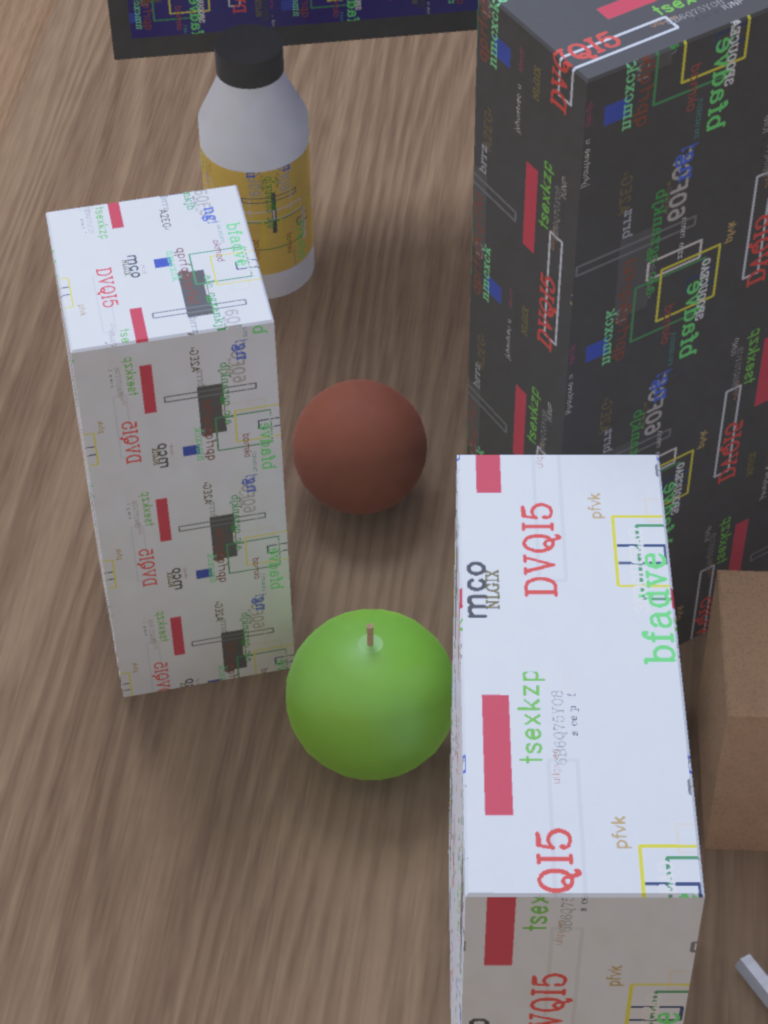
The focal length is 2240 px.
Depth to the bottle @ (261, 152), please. approx. 38.8 inches
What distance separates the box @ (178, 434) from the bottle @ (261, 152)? approx. 9.3 inches
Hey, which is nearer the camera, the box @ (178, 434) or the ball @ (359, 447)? the box
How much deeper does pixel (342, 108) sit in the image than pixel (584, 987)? approx. 21.4 inches
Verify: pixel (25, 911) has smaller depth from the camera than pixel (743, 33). no
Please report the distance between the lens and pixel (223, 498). approx. 32.1 inches
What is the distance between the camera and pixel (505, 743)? approx. 23.8 inches
